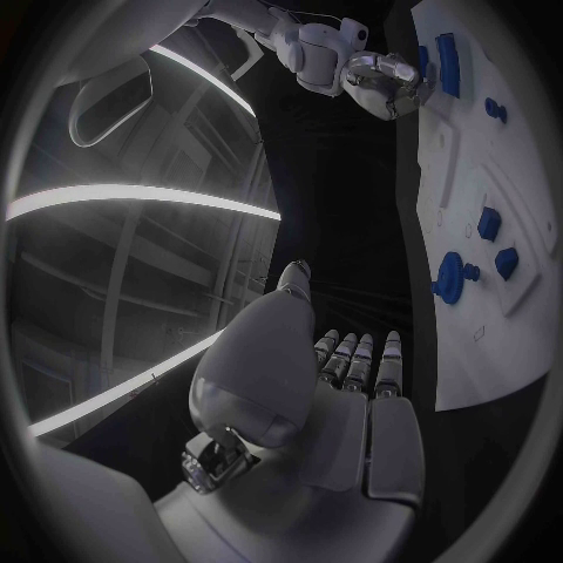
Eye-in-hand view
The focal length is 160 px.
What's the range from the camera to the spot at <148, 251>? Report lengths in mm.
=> 1584 millimeters.
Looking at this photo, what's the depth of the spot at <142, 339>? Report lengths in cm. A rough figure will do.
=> 174 centimeters.
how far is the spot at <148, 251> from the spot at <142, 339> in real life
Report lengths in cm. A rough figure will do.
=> 105 centimeters.
